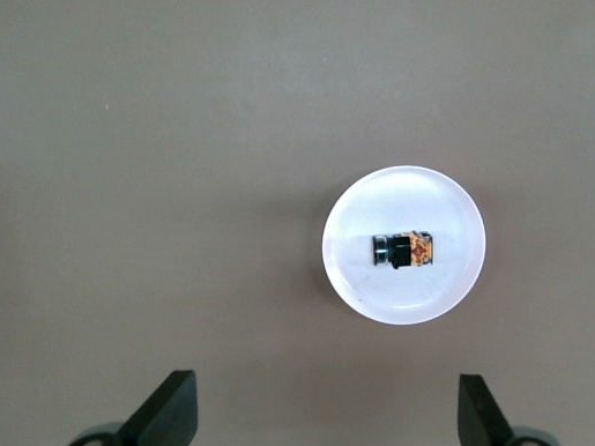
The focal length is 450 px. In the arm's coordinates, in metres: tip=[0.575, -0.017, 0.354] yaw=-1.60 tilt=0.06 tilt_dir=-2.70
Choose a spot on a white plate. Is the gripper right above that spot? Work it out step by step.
White plate: at (395, 200)
Spot straight below the gripper: (340, 223)
Offset right in the image ≈ 0.063 m
Offset up in the image ≈ 0.026 m
Image right, in the arm's axes = (cos(yaw), sin(yaw)) = (cos(-1.60), sin(-1.60)) = (-0.029, -1.000)
Image up, in the arm's axes = (-sin(yaw), cos(yaw)) = (1.000, -0.029)
Move = offset right · image right + offset up · image up = 0.063 · (-0.029, -1.000) + 0.026 · (1.000, -0.029) = (0.024, -0.064) m
Target = tip + move = (0.575, -0.017) + (0.024, -0.064) = (0.599, -0.081) m
Distance to move = √(0.024² + (-0.064)²) = 0.068 m
Lined up (within 0.02 m)? 0.068 ≥ 0.02, so no
